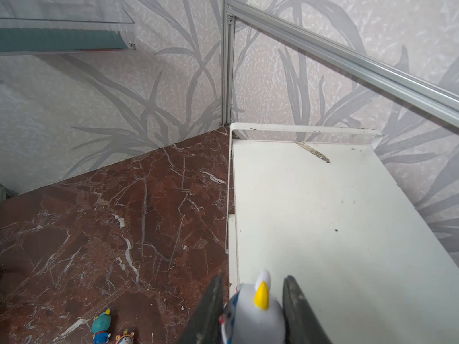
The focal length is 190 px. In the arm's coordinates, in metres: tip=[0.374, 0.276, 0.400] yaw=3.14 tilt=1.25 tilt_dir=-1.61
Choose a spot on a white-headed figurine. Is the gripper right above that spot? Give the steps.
White-headed figurine: at (255, 316)
Spot straight below the gripper: (248, 284)
Offset right in the picture ≈ 0.003 m
Offset up in the picture ≈ -0.013 m
Picture right, in the arm's axes = (cos(yaw), sin(yaw)) = (cos(3.14), sin(3.14)) = (-1.000, 0.002)
Picture up, in the arm's axes = (-sin(yaw), cos(yaw)) = (-0.002, -1.000)
Move = offset right × picture right + offset up × picture up = 0.003 × (-1.000, 0.002) + (-0.013) × (-0.002, -1.000) = (-0.003, 0.013) m
New position = tip + move = (0.374, 0.276) + (-0.003, 0.013) = (0.371, 0.289) m
Length of the move = √((-0.003)² + 0.013²) = 0.013 m
Lined up (within 0.02 m)? 0.013 < 0.02, so yes
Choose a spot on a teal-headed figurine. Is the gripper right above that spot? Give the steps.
Teal-headed figurine: at (102, 324)
Spot straight below the gripper: (248, 284)
Offset right in the picture ≈ -0.228 m
Offset up in the picture ≈ 0.039 m, ignoring height (the point only appears below the landing spot because of the viewpoint)
Picture right, in the arm's axes = (cos(yaw), sin(yaw)) = (cos(3.14), sin(3.14)) = (-1.000, 0.002)
Picture up, in the arm's axes = (-sin(yaw), cos(yaw)) = (-0.002, -1.000)
Move = offset right × picture right + offset up × picture up = -0.228 × (-1.000, 0.002) + 0.039 × (-0.002, -1.000) = (0.228, -0.039) m
New position = tip + move = (0.374, 0.276) + (0.228, -0.039) = (0.602, 0.237) m
Length of the move = √(0.228² + (-0.039)²) = 0.231 m
Lined up (within 0.02 m)? 0.231 ≥ 0.02, so no
